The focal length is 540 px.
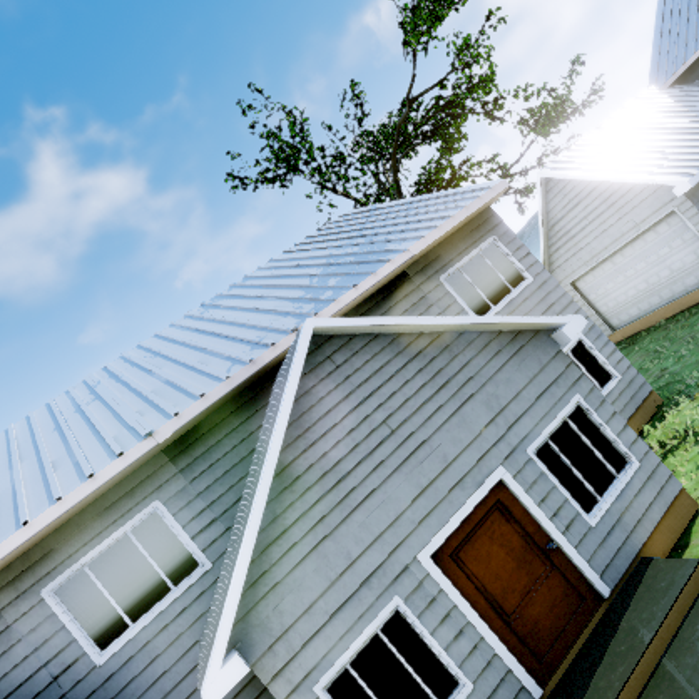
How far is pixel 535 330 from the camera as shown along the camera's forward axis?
813 cm

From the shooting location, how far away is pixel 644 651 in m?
5.85

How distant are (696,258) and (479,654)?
14.7 metres

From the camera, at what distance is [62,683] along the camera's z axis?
7714mm

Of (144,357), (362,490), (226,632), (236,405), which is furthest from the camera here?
(144,357)

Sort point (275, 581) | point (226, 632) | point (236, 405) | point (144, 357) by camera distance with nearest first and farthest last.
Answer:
point (226, 632) → point (275, 581) → point (236, 405) → point (144, 357)

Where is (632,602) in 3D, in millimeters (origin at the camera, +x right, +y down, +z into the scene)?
(3647, 3257, 6650)

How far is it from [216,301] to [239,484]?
6.87 metres

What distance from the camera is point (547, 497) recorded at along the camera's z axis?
7242 millimetres

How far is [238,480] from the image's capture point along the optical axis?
9.21 m

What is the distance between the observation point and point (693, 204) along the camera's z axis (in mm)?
15002

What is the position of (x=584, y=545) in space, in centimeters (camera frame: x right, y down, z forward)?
(322, 269, 713)

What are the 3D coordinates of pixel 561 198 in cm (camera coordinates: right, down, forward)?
(730, -519, 1820)

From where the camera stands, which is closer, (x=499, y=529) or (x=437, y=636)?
(x=437, y=636)

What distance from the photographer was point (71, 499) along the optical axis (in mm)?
7975

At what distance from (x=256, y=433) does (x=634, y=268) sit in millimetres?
14574

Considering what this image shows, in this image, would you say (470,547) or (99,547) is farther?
(99,547)

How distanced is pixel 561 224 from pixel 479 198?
8.45m

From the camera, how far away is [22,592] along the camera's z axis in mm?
7969

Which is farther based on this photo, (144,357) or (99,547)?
(144,357)

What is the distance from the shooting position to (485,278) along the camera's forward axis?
11999 millimetres

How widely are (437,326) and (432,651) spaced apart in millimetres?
4108

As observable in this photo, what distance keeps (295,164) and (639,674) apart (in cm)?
1839
